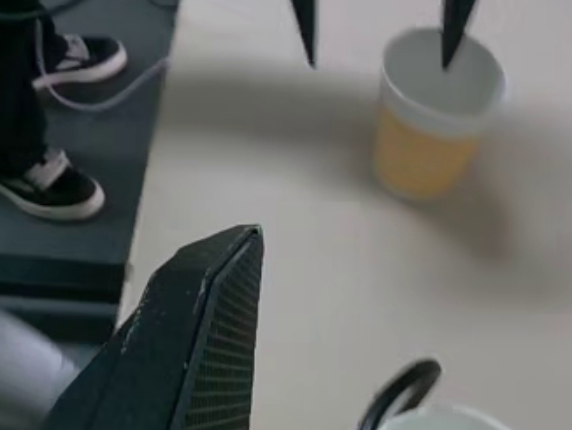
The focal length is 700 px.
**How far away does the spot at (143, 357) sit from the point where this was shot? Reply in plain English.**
About 2.8 inches from the camera.

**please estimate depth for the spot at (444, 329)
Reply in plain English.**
It's roughly 14.7 inches from the lens.

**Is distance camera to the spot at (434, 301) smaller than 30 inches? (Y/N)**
Y

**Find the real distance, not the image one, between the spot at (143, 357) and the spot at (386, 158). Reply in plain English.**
Around 13.6 inches, point to point.

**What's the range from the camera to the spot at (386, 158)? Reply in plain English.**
Around 15.9 inches.

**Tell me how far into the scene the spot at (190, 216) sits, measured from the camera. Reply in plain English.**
Around 15.8 inches.

